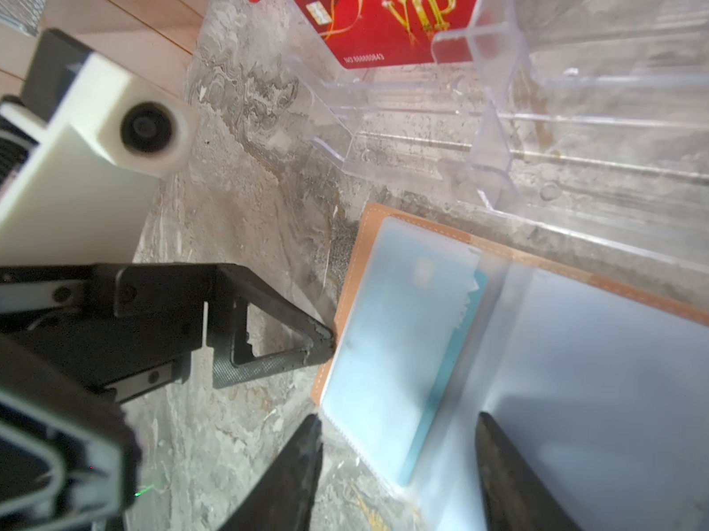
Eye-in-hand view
Query: What is the projected distance from the fingertips to the red VIP card along the approach direction in cm? A rough figure will do. Just the number.
Result: 9
Query: What lateral and vertical jog brings the TCP onto the line toward the red VIP card in cm? A rough figure will do. Just the number. Count right and up as positive.
Result: (-1, +11)
